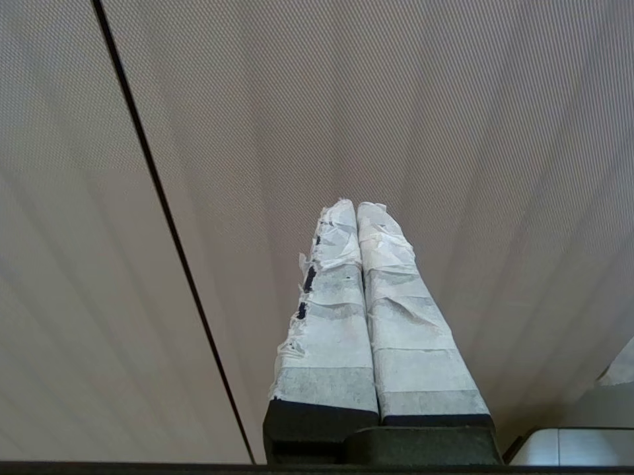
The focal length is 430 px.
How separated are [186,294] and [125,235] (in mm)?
71

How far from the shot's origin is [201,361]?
406 millimetres

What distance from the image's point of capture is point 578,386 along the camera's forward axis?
19.72 inches

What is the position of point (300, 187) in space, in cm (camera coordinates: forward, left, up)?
(27.7, 1.0, 3.2)

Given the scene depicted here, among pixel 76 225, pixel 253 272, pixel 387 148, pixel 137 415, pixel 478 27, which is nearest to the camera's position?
pixel 478 27

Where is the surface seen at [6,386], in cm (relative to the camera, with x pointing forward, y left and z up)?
(41.8, 30.3, -14.6)

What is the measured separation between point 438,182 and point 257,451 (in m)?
0.454

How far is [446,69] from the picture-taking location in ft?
0.759

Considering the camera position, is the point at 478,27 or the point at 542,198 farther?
the point at 542,198

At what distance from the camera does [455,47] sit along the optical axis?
22.4 centimetres

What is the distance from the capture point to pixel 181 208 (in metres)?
0.284

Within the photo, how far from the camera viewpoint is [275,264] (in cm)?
32.4

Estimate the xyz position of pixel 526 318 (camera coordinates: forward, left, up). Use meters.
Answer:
(0.391, -0.191, -0.074)

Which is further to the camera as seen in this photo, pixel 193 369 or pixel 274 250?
pixel 193 369

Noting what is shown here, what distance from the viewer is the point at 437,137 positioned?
0.850ft

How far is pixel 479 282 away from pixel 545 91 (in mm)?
163

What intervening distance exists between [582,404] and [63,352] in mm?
617

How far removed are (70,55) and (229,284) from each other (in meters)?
0.183

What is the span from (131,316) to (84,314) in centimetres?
3.6

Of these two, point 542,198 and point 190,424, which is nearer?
point 542,198

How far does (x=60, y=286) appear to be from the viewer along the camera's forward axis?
329 millimetres

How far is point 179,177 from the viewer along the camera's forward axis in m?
0.268

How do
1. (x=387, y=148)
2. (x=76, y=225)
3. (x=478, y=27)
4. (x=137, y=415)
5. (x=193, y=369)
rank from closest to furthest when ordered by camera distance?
(x=478, y=27) → (x=387, y=148) → (x=76, y=225) → (x=193, y=369) → (x=137, y=415)
